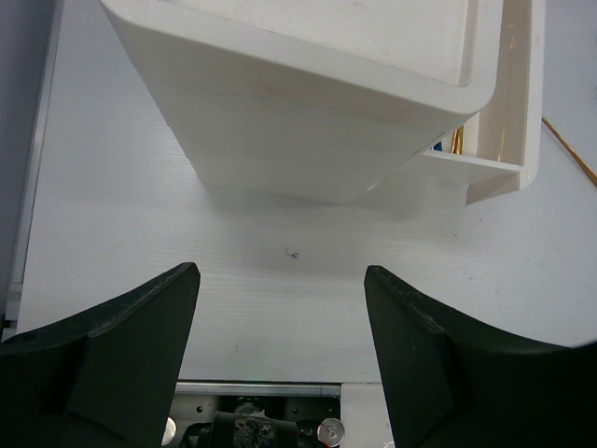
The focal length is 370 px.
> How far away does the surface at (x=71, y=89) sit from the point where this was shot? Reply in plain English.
Along the camera's viewing axis, the surface at (x=71, y=89) is 404 mm out.
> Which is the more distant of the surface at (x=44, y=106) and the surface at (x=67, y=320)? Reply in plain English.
For the surface at (x=44, y=106) versus the surface at (x=67, y=320), the deeper object is the surface at (x=44, y=106).
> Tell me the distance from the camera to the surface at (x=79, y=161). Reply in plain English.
The estimated depth of the surface at (x=79, y=161) from the camera is 395 mm.
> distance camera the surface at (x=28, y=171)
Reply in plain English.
Judging by eye, the surface at (x=28, y=171) is 397 mm from the camera.
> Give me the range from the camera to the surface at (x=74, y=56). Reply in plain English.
The surface at (x=74, y=56) is at a depth of 409 mm.
